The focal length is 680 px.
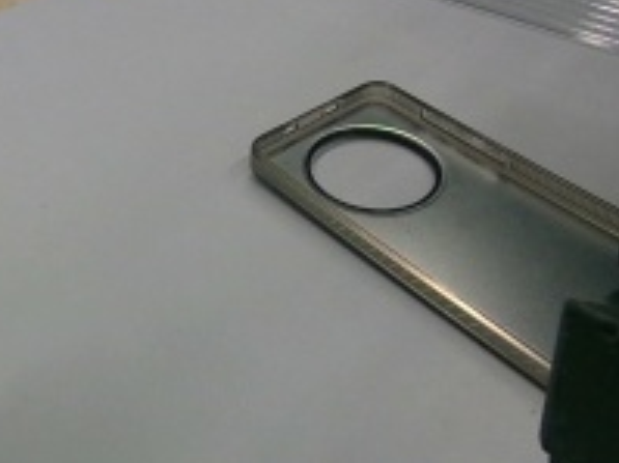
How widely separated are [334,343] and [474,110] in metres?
0.15

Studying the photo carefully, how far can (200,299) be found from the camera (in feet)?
0.75

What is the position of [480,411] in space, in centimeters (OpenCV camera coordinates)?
(4.9, 5.3, 20.4)

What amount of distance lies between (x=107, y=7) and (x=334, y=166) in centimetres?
19.8

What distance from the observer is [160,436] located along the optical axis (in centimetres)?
18.6

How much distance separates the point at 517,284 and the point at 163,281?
12.1cm

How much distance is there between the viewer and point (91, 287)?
0.23m

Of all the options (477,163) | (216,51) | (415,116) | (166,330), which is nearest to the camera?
(166,330)

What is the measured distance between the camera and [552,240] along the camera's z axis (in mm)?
262

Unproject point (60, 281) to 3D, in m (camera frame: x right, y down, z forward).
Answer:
(-0.089, 0.017, 0.229)

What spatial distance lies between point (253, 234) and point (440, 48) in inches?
6.69

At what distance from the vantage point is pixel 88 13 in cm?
38.9

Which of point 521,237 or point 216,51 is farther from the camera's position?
point 216,51

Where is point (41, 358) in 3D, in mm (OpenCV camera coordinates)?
(-86, 41, 203)

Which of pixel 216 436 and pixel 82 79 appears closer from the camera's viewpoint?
pixel 216 436

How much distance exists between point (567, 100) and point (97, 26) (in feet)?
0.80

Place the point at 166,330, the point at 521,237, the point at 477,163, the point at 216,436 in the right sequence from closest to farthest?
the point at 216,436, the point at 166,330, the point at 521,237, the point at 477,163

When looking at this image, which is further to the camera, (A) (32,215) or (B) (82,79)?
(B) (82,79)

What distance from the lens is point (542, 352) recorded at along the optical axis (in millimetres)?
222

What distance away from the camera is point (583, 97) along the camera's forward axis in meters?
0.34

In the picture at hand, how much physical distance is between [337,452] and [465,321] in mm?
66

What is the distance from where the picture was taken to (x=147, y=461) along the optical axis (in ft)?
0.59

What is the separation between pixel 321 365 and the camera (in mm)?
211
